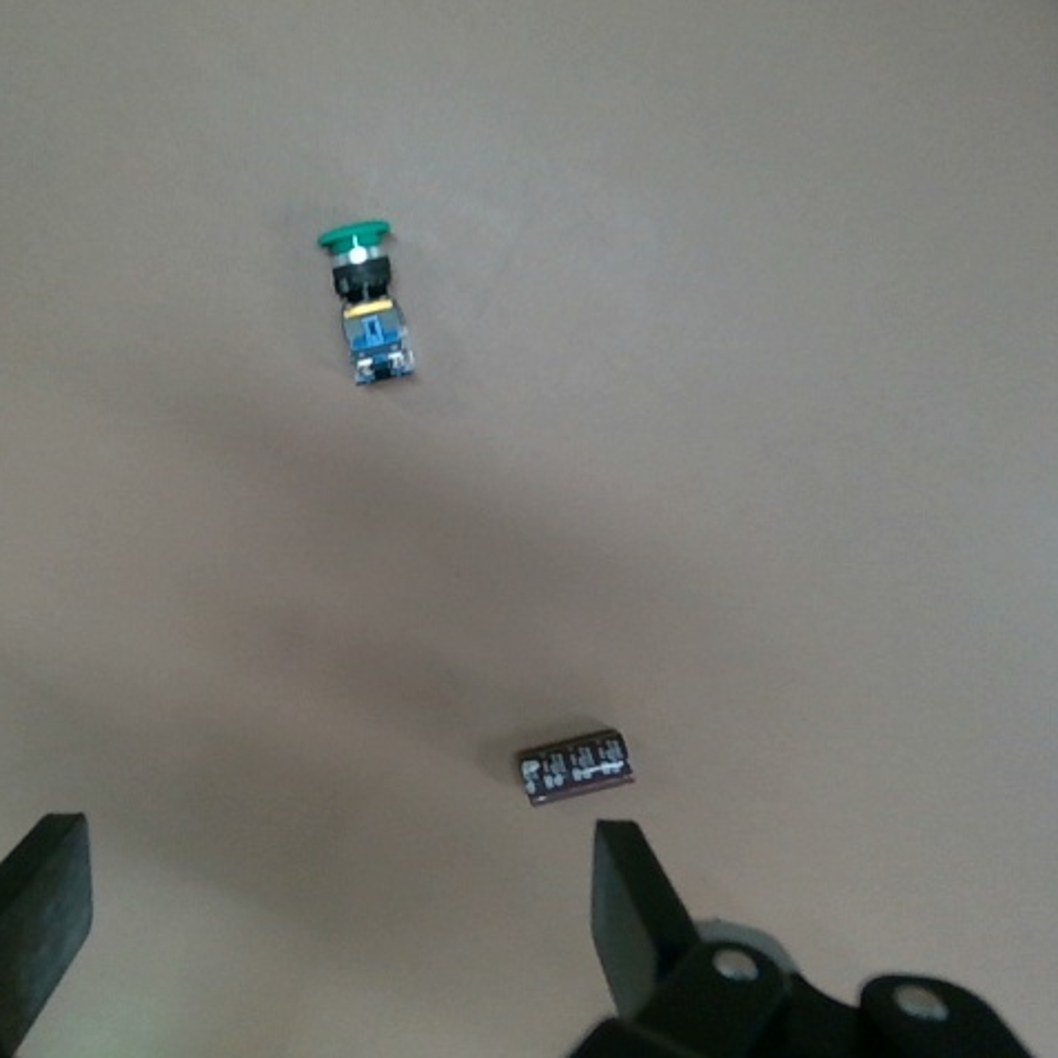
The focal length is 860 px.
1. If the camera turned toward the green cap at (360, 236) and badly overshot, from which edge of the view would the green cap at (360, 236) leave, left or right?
right
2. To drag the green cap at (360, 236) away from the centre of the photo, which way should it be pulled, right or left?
left
